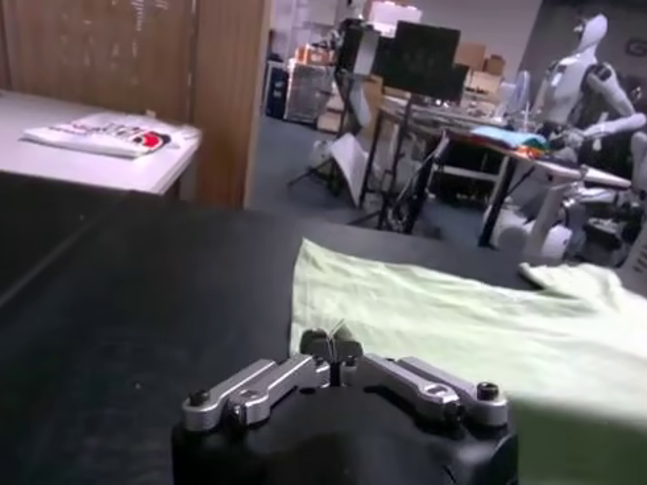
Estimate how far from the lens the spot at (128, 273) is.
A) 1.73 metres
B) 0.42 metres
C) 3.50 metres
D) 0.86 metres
B
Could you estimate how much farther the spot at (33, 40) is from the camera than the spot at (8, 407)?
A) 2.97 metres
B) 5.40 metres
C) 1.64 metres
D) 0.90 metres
D
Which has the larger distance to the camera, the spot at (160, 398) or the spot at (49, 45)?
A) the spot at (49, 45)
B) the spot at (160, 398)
A
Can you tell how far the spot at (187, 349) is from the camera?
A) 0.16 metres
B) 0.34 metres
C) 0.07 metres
B
